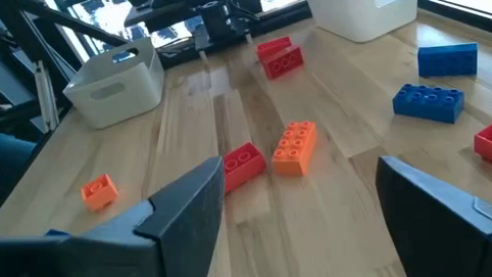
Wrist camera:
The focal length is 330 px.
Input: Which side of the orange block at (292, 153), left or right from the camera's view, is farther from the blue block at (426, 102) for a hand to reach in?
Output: Left.
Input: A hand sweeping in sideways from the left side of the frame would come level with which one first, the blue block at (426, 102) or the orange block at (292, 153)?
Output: The orange block.
